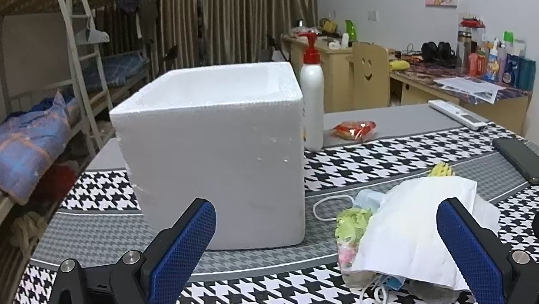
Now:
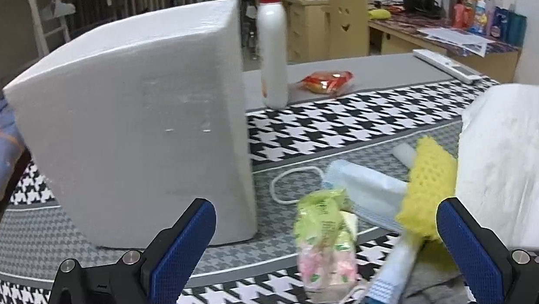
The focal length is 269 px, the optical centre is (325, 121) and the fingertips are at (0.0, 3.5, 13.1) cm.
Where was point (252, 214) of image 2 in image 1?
[304, 224]
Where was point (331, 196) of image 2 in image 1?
[361, 212]
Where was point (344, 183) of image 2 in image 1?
[370, 205]
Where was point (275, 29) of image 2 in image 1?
[316, 86]
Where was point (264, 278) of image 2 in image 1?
[309, 270]
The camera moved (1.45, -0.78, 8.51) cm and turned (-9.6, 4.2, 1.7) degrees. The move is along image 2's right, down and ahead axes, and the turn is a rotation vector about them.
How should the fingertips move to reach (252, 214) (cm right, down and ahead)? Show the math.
Same point in image 1: (304, 224)
Lens distortion: small
Corrected for the turn = (304, 224) rotated by (9.6, -4.2, -1.7) degrees = (288, 176)
Shift in y = 176 − 214 = -38 px
Pixels from centre = 176 − 121 = 55 px
Depth = (focal length × move down − pixels from centre × move ahead) / shift = (269 × (-0.78) − 55 × 8.51) / (-38) = (-209.82 − 468.05) / (-38) = -677.87 / (-38) = 17.8 cm
Right of the camera ≈ -5.2 cm
Down from the camera ≈ 6.6 cm
From the fingertips = (right, down, depth) − fingertips = (-5.2, 6.6, 17.8) − (0.0, 3.5, 13.1) = (-5.2, 3.1, 4.7) cm
Between the fingers? no
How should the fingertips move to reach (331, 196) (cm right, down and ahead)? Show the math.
Same point in image 1: (361, 212)
Lens distortion: too large to triangulate
Depth ≈ 18.9 cm
Right of the camera = (x − centre x) × depth / focal length = (331 − 325) × 18.9 / 269 = 0.4 cm
Down from the camera = (y − centre y) × depth / focal length = (196 − 121) × 18.9 / 269 = 5.3 cm
From the fingertips = (right, down, depth) − fingertips = (0.4, 5.3, 18.9) − (0.0, 3.5, 13.1) = (0.4, 1.8, 5.8) cm
Between the fingers? no
